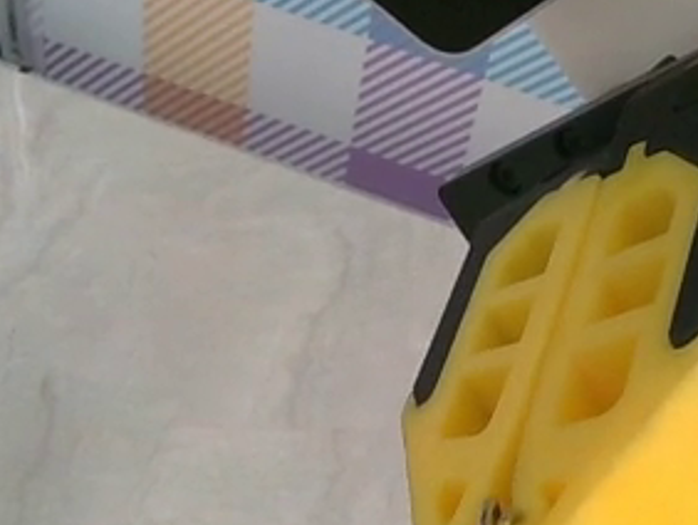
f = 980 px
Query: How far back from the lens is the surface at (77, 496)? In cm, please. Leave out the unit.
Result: 46.4
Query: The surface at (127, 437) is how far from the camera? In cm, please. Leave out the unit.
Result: 49.3
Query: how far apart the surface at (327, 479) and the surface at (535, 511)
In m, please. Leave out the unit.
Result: 0.399
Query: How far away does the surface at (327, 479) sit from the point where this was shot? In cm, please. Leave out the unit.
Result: 48.6
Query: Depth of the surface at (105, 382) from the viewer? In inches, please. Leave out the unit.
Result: 20.5
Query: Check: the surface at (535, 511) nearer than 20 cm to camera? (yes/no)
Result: yes
